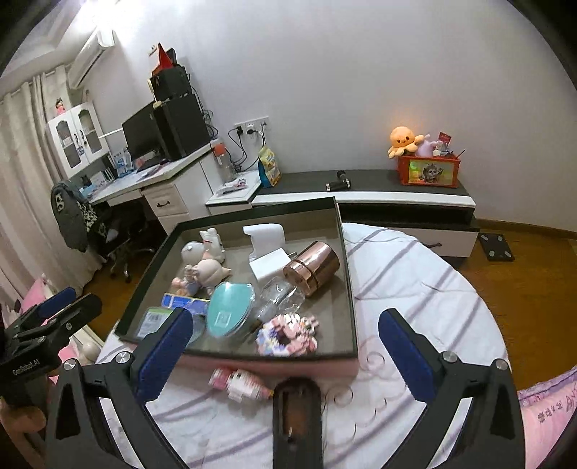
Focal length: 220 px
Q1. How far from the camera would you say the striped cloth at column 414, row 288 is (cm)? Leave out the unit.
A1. 22.4

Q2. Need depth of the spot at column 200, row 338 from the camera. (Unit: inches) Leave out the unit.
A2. 9.4

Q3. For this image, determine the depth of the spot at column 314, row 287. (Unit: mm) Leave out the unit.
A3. 235

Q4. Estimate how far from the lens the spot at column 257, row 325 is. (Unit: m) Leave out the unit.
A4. 0.224

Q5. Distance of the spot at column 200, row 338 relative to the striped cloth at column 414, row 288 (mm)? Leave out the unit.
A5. 260

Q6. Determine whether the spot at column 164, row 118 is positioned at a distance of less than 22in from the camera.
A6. No.

